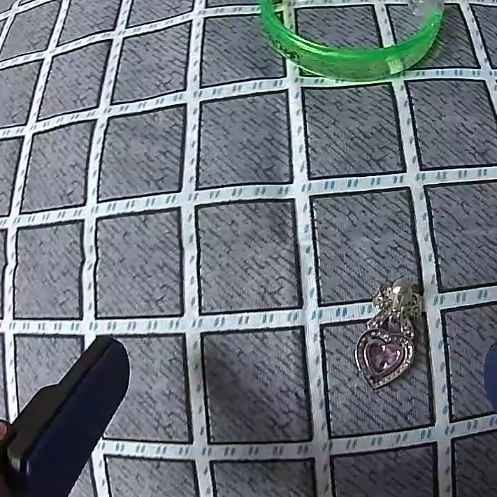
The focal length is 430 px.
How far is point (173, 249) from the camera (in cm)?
14.1
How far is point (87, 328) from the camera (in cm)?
13.4
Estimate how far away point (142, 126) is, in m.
0.15
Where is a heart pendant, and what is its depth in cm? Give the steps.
Position in the image: (389, 348)
Edge pixels: (373, 387), (408, 281)
Span in the image = √((408 − 373)² + (387 − 281)²) = 112 px
Real span ≈ 3.6 cm
Depth = focal length × real span ÷ span in the image = 430 × 3.6 ÷ 112 = 13.8 cm
